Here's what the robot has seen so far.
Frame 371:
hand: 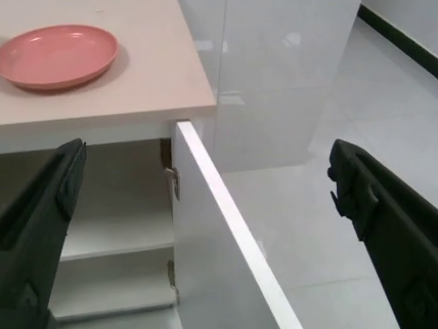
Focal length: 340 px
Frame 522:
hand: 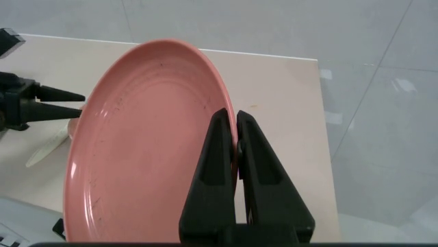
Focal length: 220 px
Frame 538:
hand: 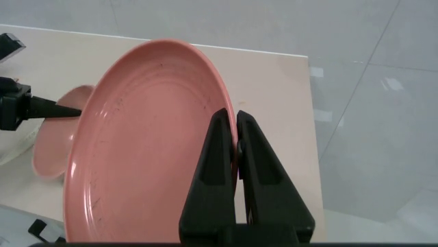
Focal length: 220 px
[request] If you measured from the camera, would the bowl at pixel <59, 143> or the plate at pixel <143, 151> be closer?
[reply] plate
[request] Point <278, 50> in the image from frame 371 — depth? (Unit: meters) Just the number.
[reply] 1.03
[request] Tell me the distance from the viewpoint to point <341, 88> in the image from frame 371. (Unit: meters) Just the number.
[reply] 1.75
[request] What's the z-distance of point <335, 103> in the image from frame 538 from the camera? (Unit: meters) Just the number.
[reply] 0.69
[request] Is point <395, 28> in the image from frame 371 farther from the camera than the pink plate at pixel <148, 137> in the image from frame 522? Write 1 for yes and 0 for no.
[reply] 1
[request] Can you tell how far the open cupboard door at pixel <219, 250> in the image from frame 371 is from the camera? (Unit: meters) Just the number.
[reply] 0.36
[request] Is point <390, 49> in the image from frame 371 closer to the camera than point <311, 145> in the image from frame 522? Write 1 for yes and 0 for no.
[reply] 0
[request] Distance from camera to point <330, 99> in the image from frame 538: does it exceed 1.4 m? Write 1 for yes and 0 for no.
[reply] 0
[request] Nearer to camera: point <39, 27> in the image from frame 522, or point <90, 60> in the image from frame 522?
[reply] point <90, 60> in the image from frame 522
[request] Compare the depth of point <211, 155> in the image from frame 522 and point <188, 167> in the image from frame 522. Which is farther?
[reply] point <188, 167> in the image from frame 522
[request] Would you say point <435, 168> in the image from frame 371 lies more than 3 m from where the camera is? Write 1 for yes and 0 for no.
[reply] 0
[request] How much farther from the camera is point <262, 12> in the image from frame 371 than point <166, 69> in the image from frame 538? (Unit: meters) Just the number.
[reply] 0.77
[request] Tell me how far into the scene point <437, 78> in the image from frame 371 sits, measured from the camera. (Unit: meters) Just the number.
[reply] 1.84
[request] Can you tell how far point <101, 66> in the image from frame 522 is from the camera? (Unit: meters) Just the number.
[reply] 0.68
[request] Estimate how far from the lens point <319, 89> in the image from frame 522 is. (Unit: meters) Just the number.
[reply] 0.53
